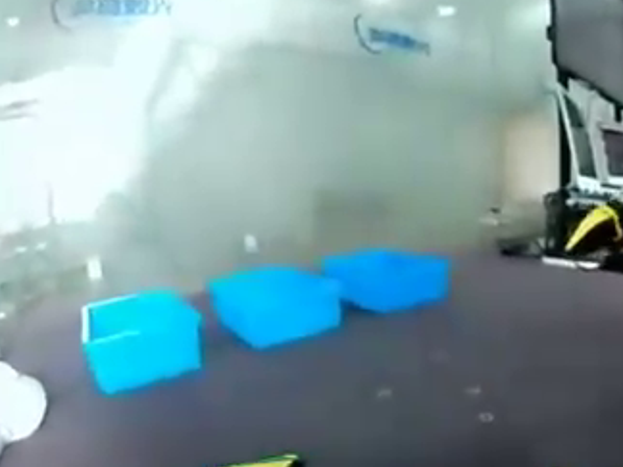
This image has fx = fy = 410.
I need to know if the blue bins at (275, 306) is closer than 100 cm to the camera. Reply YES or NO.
YES
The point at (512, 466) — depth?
18.2 cm
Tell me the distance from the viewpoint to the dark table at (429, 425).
24.2 cm
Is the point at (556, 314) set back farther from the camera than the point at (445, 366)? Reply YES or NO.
YES
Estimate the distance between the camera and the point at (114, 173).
63.7 cm
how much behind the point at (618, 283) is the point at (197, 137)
18.6 cm
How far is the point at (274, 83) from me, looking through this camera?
76.9 cm
